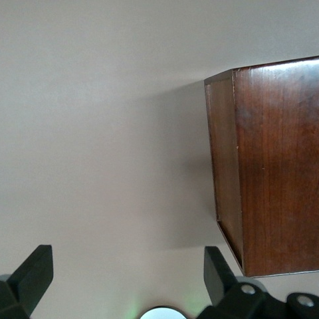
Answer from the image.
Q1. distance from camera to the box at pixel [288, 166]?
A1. 38.9 cm

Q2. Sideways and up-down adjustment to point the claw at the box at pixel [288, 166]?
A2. right by 22.9 cm; up by 3.6 cm

